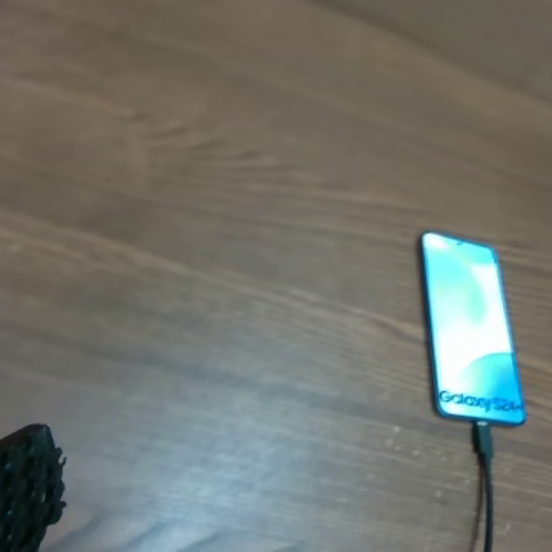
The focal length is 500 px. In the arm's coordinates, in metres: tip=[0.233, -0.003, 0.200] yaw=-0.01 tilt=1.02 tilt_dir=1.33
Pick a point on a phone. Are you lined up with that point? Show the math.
Phone: at (473, 351)
Where the gripper would land if lowered vertically: (161, 520)
Error right in the image ≈ 0.216 m
Error up in the image ≈ 0.122 m
Image right, in the arm's axes = (cos(yaw), sin(yaw)) = (cos(-0.01), sin(-0.01)) = (1.000, -0.010)
Image up, in the arm's axes = (-sin(yaw), cos(yaw)) = (0.010, 1.000)
Move = error right * image right + error up * image up = 0.216 * (1.000, -0.010) + 0.122 * (0.010, 1.000) = (0.217, 0.120) m
New position = tip + move = (0.233, -0.003) + (0.217, 0.120) = (0.450, 0.117) m
Length of the move = sqrt(0.217^2 + 0.120^2) = 0.248 m
Lined up (within 0.02 m)? 0.248 >= 0.02, so no
